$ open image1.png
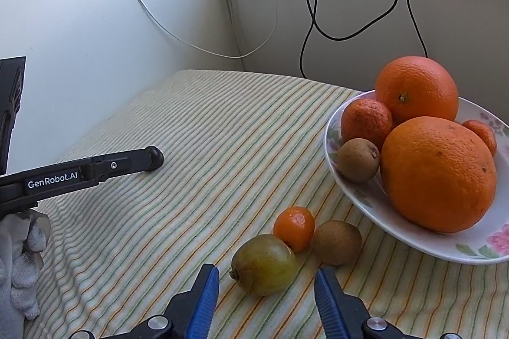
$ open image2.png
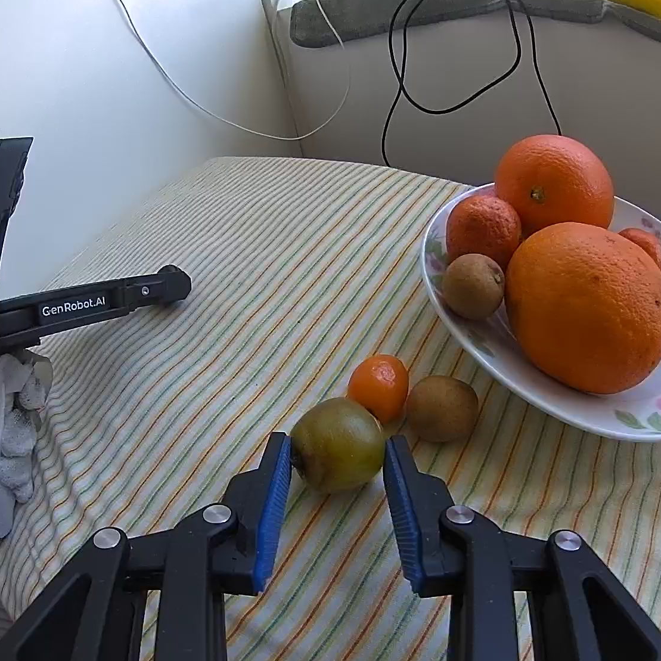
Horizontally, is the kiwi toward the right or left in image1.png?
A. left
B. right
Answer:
B.
